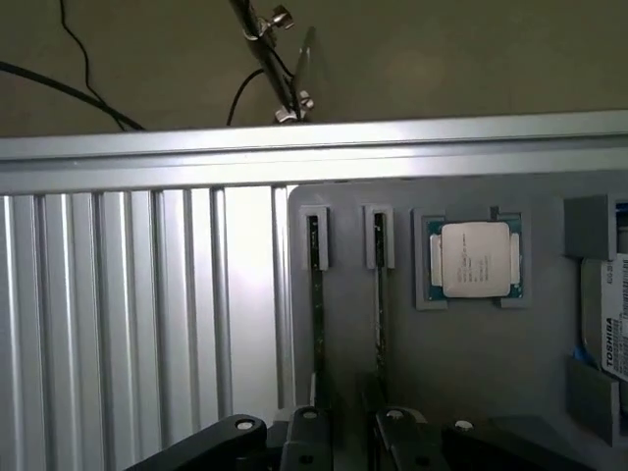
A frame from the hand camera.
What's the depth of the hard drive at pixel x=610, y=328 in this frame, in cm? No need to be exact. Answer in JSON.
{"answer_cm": 19}

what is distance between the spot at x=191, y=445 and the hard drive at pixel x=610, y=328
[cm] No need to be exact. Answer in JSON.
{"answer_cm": 21}

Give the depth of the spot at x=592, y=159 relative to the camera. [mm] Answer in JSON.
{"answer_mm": 230}

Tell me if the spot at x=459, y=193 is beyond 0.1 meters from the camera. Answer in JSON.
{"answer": true}

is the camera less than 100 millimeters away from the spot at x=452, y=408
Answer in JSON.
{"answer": false}

